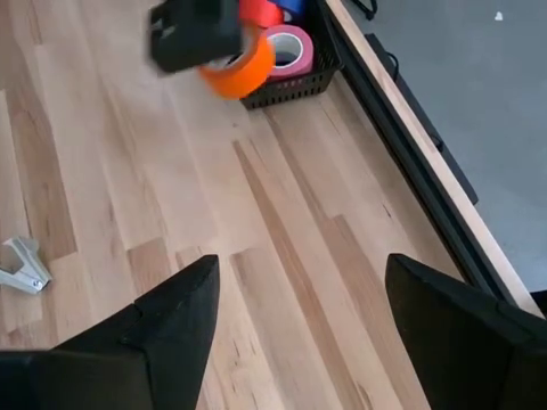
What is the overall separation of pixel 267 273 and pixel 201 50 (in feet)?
0.662

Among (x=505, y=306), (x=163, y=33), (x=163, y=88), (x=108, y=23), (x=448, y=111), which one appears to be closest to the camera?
(x=505, y=306)

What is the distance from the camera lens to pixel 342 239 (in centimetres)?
34.1

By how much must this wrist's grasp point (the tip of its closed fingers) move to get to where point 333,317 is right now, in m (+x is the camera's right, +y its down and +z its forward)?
(0.042, 0.079, 0.210)

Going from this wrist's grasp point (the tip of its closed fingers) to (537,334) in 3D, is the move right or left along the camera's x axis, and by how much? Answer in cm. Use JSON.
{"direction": "right", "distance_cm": 3.4}

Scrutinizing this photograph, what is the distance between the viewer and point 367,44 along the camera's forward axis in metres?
0.415

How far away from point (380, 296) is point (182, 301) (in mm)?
279

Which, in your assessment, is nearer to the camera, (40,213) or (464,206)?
(464,206)

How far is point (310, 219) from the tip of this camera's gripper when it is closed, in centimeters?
24.3

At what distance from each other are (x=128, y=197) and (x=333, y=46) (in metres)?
0.251

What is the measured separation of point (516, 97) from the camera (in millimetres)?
1324

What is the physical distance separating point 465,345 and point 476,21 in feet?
5.778

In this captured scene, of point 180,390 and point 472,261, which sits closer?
point 180,390

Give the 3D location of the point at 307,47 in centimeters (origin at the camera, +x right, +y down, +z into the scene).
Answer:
(3.2, -15.2, 35.3)

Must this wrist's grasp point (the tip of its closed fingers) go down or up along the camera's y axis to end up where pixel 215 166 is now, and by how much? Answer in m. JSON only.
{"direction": "up", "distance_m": 0.058}

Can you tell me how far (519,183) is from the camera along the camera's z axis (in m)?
1.211

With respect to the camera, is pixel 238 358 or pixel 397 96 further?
pixel 397 96

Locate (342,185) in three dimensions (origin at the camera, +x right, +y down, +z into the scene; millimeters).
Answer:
(67, -19, 360)

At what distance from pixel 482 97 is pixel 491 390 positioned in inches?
59.83

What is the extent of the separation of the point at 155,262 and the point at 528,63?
5.221ft

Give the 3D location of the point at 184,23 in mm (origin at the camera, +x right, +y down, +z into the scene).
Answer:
(-50, -101, 202)

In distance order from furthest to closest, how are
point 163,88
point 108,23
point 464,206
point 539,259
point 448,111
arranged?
point 448,111 > point 539,259 > point 108,23 > point 163,88 > point 464,206

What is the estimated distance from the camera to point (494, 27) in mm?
1439

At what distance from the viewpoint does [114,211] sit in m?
0.368

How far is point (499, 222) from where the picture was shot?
1171 millimetres

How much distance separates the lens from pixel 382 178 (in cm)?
35.9

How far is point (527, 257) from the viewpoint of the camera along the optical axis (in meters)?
1.126
